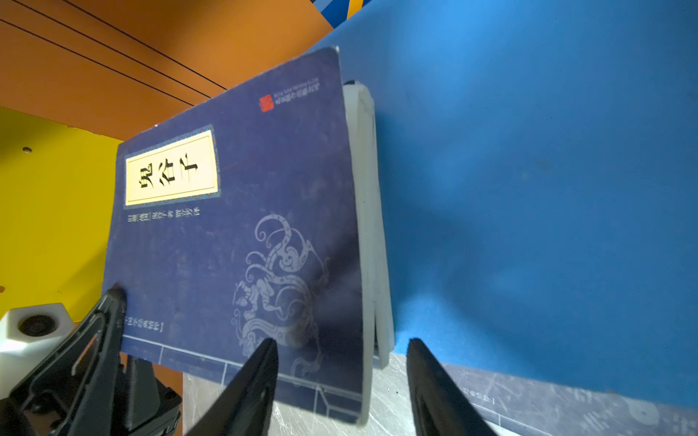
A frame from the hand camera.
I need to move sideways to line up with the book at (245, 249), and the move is 4.4 cm left.
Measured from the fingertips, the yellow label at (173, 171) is 13.4 cm away.
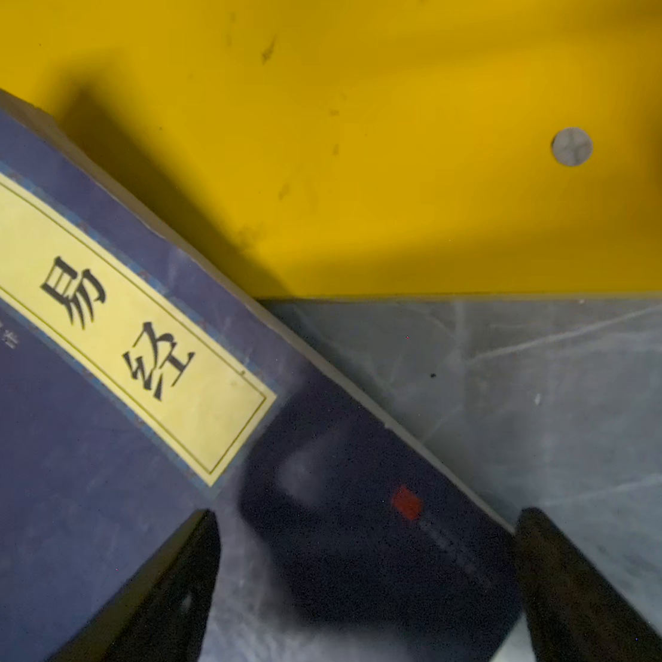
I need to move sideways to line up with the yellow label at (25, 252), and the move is 9.0 cm left.
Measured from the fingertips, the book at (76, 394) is 8.3 cm away.
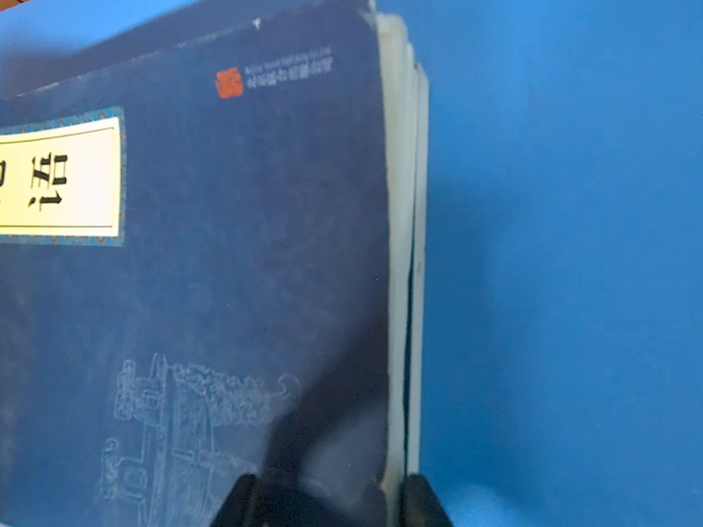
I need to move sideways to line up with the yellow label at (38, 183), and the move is 8.3 cm left.
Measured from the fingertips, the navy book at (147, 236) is 7.0 cm away.
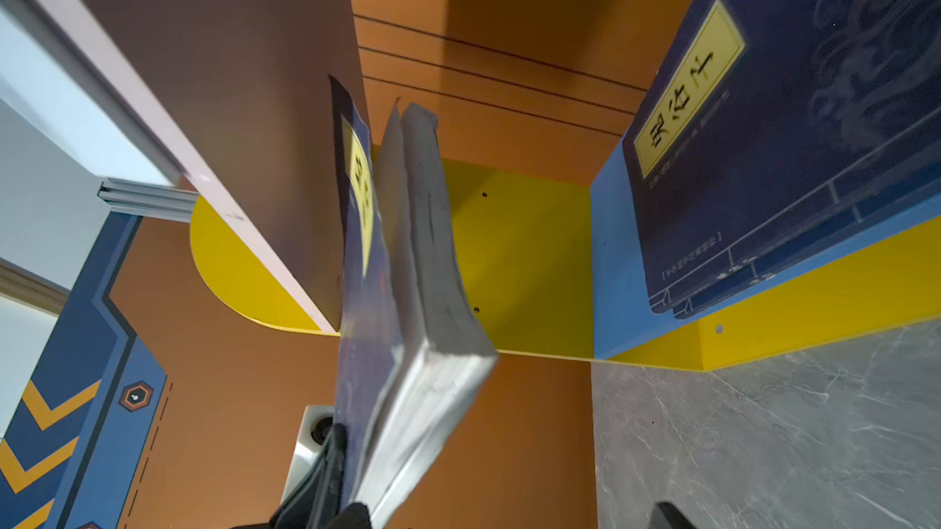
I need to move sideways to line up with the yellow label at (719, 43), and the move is 10.7 cm right.
